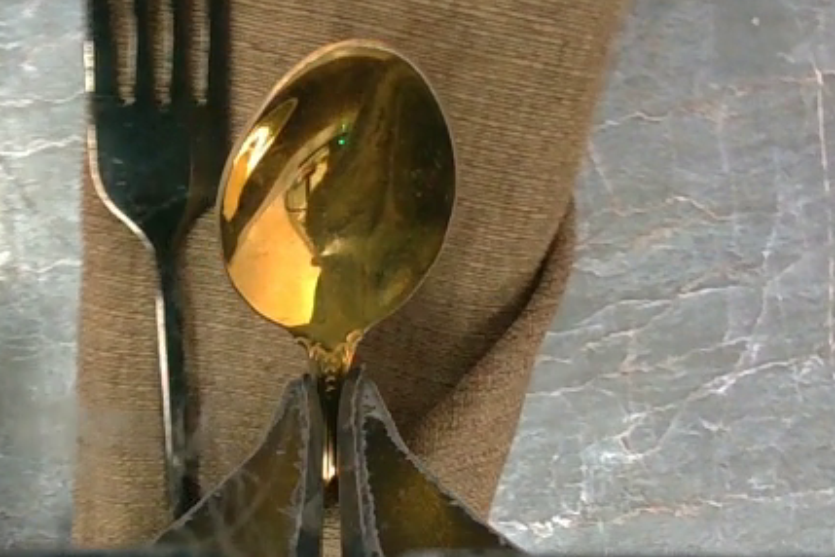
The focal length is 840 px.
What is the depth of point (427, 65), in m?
0.16
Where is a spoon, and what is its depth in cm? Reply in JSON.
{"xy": [339, 174], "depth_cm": 12.6}
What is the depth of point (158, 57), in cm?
15.4
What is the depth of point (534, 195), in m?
0.17
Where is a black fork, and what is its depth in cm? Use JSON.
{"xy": [156, 145], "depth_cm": 15.7}
